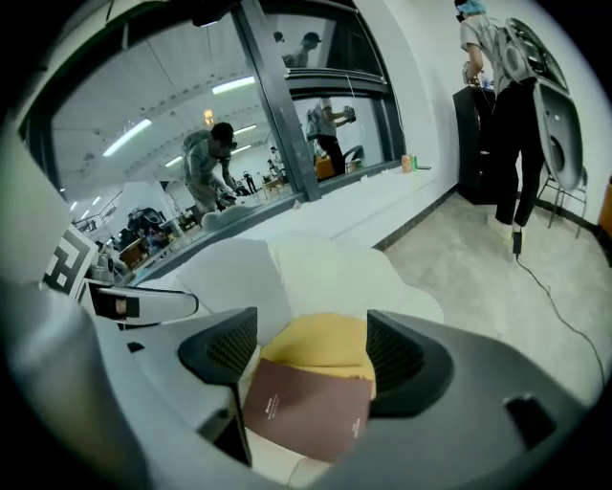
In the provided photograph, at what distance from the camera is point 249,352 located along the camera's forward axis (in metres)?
0.075

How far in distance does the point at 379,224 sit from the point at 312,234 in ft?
1.427

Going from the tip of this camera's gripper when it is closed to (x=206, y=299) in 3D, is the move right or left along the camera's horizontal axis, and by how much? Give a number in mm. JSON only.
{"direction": "left", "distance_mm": 257}

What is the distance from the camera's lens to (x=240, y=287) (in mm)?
343

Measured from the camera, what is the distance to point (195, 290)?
0.974 feet

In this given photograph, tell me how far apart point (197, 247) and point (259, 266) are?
485 millimetres

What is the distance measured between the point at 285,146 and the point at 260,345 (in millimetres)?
857

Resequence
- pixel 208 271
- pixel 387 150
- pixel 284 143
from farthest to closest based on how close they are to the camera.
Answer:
1. pixel 387 150
2. pixel 284 143
3. pixel 208 271

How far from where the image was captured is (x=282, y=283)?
391 millimetres

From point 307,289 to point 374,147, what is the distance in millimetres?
1344

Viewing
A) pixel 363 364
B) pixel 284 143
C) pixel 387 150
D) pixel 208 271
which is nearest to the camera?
pixel 363 364

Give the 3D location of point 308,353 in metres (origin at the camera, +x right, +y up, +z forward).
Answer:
(-0.006, -0.262, 0.292)

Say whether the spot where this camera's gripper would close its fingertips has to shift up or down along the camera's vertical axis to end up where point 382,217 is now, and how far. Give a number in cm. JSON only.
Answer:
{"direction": "up", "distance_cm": 18.3}

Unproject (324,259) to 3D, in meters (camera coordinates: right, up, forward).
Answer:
(0.038, -0.048, 0.404)

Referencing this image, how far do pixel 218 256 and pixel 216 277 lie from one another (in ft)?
0.181

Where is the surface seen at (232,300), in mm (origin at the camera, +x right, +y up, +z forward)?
(-200, -149, 328)

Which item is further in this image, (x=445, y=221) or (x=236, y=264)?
(x=445, y=221)

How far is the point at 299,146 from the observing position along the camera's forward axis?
24.39 inches

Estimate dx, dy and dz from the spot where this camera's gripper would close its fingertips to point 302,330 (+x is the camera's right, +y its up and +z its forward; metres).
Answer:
(-0.016, -0.182, 0.244)

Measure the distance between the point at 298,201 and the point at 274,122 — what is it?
456mm

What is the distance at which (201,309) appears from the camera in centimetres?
28.8

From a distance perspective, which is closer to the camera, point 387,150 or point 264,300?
point 264,300

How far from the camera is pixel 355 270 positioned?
1.272ft

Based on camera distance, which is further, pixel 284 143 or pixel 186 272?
pixel 284 143

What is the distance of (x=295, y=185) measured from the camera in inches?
32.43

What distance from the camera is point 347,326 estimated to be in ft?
1.089

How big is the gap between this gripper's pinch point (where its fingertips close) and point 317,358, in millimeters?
270
